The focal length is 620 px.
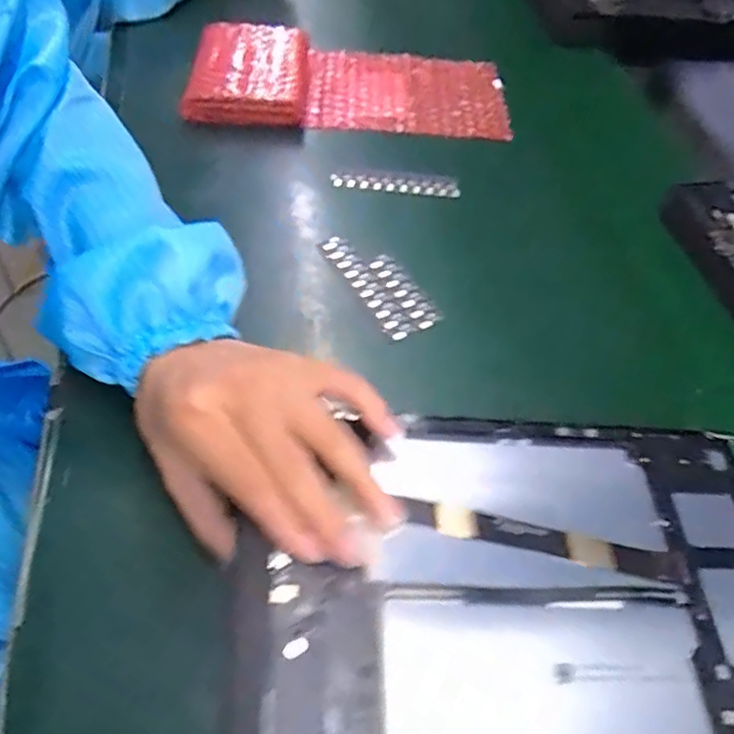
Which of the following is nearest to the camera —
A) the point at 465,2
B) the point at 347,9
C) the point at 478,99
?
the point at 478,99

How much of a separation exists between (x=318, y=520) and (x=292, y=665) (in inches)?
2.16

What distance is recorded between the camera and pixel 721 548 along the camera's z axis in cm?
29.6

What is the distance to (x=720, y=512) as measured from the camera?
0.306 metres

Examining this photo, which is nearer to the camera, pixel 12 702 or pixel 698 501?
pixel 12 702

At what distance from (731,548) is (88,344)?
0.327 meters

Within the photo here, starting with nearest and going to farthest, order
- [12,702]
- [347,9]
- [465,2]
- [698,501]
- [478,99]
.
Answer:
[12,702] < [698,501] < [478,99] < [465,2] < [347,9]

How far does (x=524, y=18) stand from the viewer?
2.332ft

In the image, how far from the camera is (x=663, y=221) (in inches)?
18.99

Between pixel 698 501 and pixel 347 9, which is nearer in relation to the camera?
pixel 698 501

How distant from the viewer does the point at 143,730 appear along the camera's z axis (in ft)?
0.870

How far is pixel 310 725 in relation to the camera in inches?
9.04

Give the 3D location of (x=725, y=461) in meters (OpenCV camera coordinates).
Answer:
(0.187, 0.049, 0.325)

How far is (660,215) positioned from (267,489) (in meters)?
0.390

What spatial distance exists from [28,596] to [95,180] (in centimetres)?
21.0

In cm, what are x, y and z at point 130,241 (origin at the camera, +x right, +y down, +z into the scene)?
(-11.4, -6.1, 30.2)

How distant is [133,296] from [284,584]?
0.510 ft

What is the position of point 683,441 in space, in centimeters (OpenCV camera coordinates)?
(16.6, 3.9, 32.8)

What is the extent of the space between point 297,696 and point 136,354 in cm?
17.0

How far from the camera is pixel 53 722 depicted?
0.863 ft

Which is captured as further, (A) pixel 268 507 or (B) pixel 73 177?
(B) pixel 73 177

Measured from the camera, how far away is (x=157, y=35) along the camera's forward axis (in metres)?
0.598

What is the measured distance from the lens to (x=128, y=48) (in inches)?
23.61
